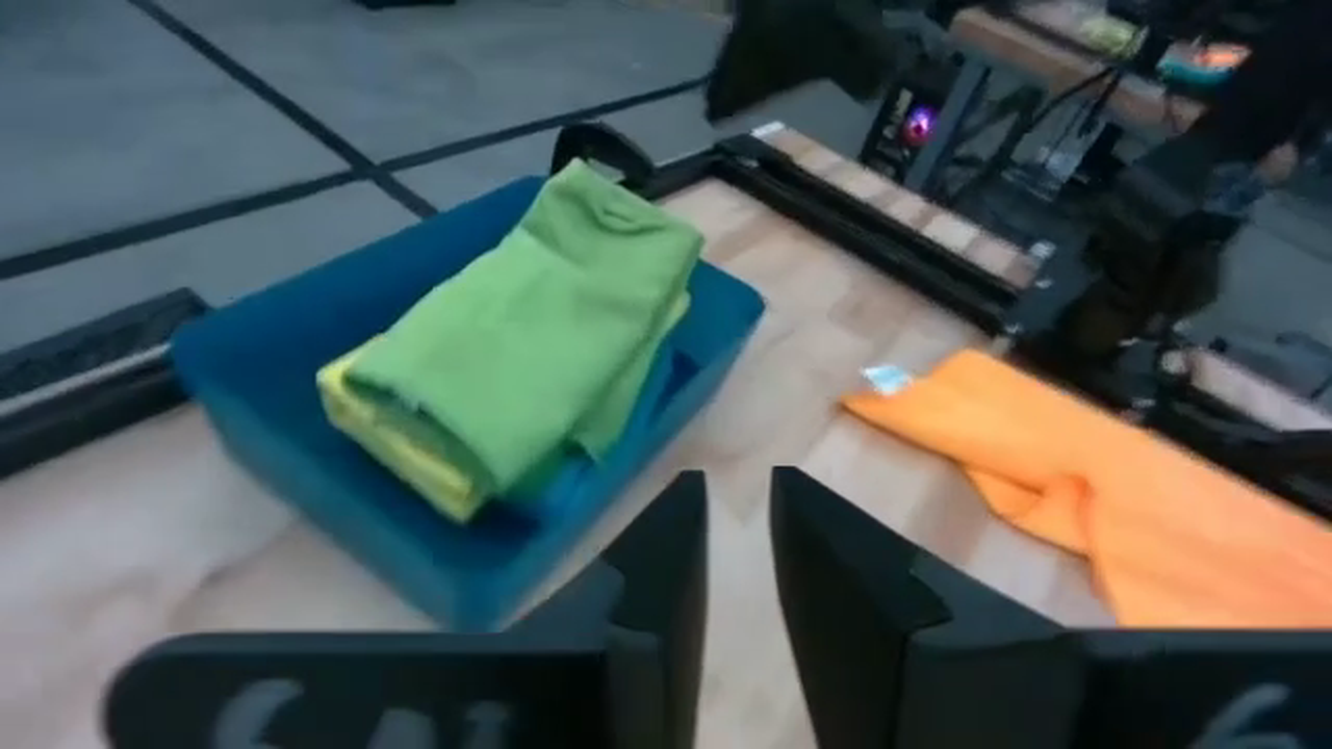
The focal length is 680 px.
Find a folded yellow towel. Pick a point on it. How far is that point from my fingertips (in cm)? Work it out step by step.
Where the fingertips would meet: pixel (734, 498), depth ≈ 11.0 cm
Folded yellow towel: pixel (394, 442), depth ≈ 30.6 cm
Forward = object depth - fingertip depth = 30.6 - 11.0 = 19.6 cm
Right of the fingertips ≈ -13.7 cm
Down from the fingertips ≈ 0.9 cm
Straight-line distance = √(forward² + right² + down²) = √(19.6² + (-13.7)² + 0.9²) = 23.9 cm
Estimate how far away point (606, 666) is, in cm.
3.4
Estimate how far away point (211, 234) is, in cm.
162.1
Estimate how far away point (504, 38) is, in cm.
297.4
